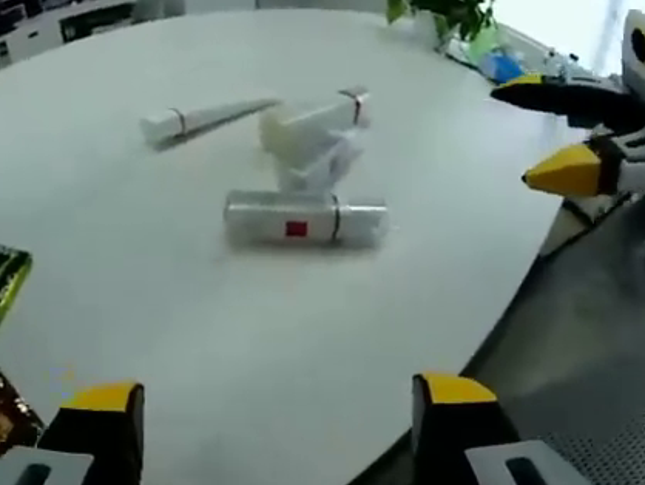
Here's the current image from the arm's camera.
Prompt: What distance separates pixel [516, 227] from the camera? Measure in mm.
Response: 315 millimetres

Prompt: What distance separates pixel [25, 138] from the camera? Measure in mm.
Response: 288 millimetres

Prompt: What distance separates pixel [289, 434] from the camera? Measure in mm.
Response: 156 millimetres

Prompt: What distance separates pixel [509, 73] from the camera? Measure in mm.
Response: 716 millimetres

